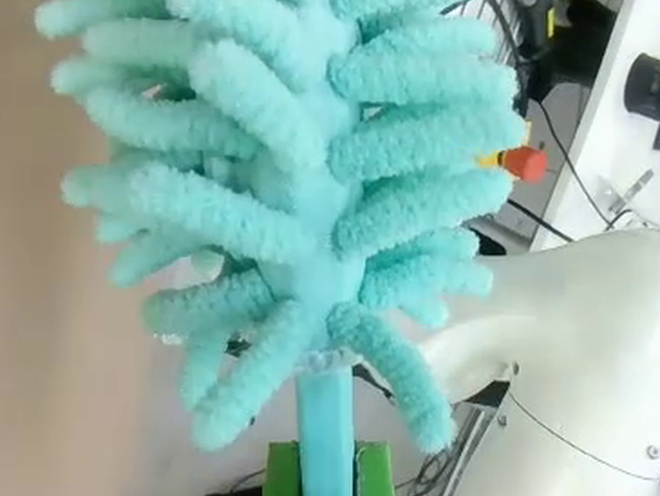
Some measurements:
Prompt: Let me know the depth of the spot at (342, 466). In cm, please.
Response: 11.8

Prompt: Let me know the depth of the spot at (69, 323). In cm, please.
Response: 34.2

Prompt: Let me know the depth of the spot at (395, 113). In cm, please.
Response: 10.4

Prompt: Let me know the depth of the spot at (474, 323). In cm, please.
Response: 37.6

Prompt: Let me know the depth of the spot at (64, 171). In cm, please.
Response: 30.7

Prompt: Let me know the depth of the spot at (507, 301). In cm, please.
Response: 36.8

